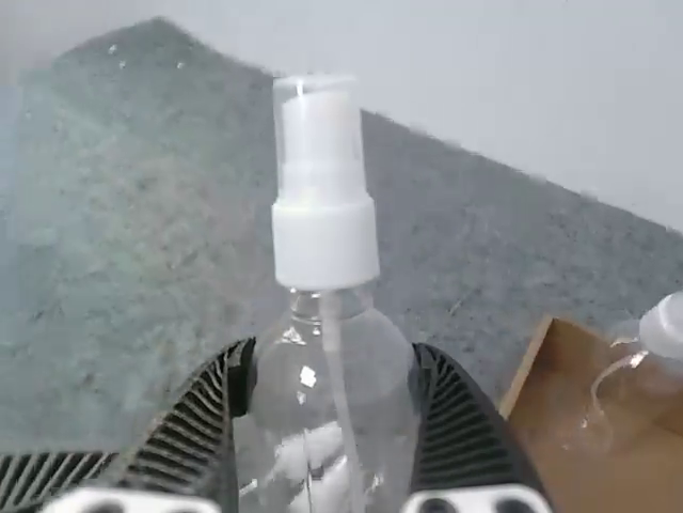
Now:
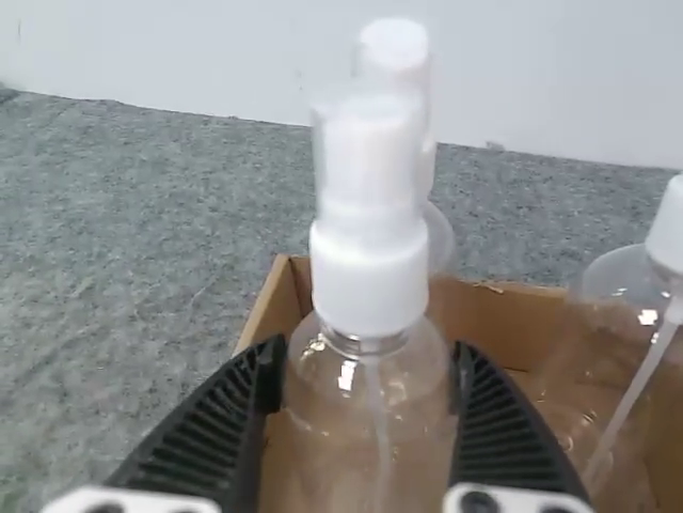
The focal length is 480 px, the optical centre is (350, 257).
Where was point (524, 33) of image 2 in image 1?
out of view
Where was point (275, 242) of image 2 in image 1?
[513, 282]
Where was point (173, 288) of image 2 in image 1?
[433, 295]
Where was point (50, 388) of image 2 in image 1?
hidden
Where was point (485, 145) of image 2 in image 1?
out of view
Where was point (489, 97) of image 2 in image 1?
out of view
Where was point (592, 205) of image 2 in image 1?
out of view
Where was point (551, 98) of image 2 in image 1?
out of view
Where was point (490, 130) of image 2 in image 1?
out of view
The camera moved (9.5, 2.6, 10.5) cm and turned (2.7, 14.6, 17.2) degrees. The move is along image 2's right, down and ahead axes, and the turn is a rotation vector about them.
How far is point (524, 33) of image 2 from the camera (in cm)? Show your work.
Same point in image 1: out of view, so can't triangulate
Depth ≈ 37.5 cm
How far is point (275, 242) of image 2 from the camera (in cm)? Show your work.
Same point in image 1: (513, 282)
Lens distortion: small
Without the rotation = (513, 282) rotated by (-2.7, -14.6, -17.2) degrees = (390, 273)
Disparity in x = 390 - 275 = 115 px
Pixels from centre = 390 - 350 = 40 px
Depth = (focal length * move right - pixels from centre * move ahead) / disparity = (480 * 9.5 - 40 * 10.5) / 115 = (4560 - 420) / 115 = 4140 / 115 = 36.0 cm
